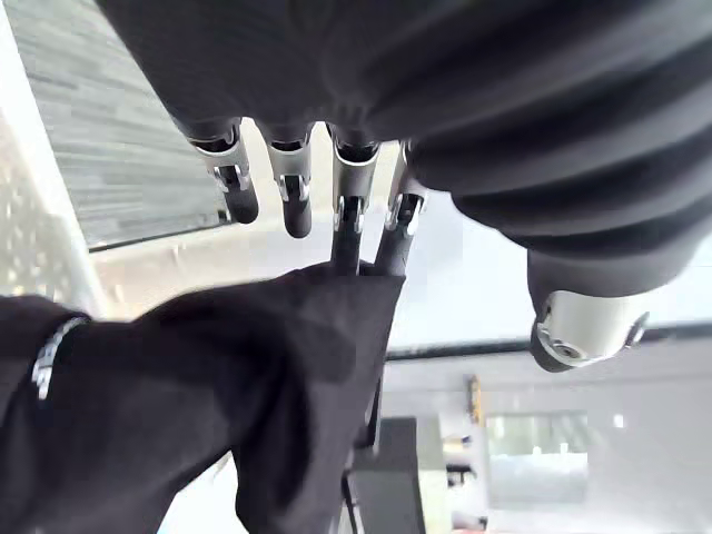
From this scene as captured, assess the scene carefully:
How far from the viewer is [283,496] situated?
0.336 feet

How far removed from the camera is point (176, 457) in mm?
83

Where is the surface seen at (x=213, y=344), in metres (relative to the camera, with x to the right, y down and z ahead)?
(-0.043, 0.019, 0.096)

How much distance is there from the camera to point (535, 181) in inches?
2.55

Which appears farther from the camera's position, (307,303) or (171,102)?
(307,303)

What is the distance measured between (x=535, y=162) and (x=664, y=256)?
39 millimetres

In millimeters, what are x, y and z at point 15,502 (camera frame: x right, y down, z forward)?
(-65, 42, 61)

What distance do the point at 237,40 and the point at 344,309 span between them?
83 mm

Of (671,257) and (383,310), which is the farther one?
(383,310)

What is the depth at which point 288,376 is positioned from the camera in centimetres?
10.0

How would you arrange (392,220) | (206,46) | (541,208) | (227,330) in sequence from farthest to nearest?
(392,220)
(227,330)
(541,208)
(206,46)

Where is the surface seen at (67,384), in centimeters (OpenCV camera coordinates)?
(-6.7, 2.4, 7.5)

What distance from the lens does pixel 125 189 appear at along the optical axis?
91.9 centimetres

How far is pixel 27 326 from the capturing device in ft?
0.263

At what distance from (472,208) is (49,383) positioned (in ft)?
0.343

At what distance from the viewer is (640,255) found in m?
0.071

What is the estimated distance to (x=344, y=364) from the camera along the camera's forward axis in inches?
4.42

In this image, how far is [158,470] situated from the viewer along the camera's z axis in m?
0.080

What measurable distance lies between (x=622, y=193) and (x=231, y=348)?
0.325 ft

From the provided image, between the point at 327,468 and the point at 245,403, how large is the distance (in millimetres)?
36

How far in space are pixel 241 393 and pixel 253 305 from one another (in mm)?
25

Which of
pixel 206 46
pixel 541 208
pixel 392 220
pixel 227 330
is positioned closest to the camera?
pixel 206 46

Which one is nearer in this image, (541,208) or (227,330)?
(541,208)
